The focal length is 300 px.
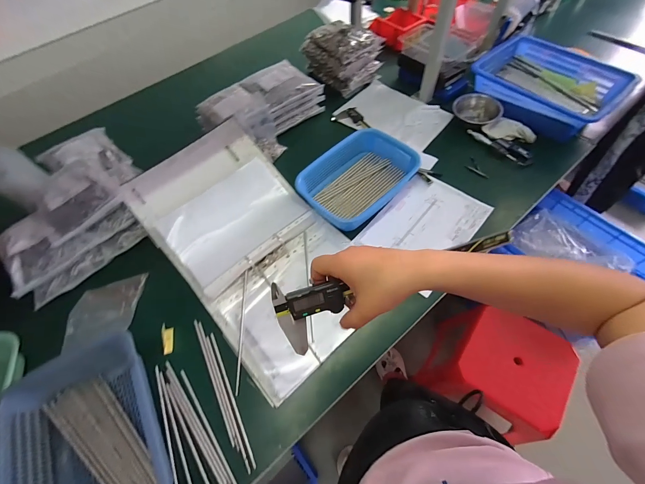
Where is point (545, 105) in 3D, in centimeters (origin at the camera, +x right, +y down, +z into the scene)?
(57.4, -35.1, 76.7)

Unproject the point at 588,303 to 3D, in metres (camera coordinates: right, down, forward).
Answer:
(0.228, 0.052, 0.255)

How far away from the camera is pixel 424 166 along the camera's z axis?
0.793 metres

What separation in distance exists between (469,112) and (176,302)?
907 millimetres

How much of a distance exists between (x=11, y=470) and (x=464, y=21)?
1.507 metres

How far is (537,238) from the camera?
3.031 feet

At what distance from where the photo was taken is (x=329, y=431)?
100.9 cm

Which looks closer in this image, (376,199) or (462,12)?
(376,199)

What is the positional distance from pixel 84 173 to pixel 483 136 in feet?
3.198

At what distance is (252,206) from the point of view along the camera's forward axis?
0.729 m

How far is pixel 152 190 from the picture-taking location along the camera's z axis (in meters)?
0.707

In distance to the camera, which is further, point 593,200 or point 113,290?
point 593,200

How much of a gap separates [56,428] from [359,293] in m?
0.614

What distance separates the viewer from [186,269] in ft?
2.242

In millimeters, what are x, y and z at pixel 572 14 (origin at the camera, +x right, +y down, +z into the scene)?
(997, -909, 1190)

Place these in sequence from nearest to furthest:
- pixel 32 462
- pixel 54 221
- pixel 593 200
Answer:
pixel 32 462, pixel 54 221, pixel 593 200

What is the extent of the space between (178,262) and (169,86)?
2.587 ft

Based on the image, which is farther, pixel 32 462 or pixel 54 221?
pixel 54 221

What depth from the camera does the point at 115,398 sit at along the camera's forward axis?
0.550 m

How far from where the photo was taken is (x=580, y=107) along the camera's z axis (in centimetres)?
76.0

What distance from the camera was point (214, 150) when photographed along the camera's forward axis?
29.57 inches

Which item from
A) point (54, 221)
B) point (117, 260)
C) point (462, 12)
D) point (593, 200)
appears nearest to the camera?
point (54, 221)

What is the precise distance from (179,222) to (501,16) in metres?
1.045
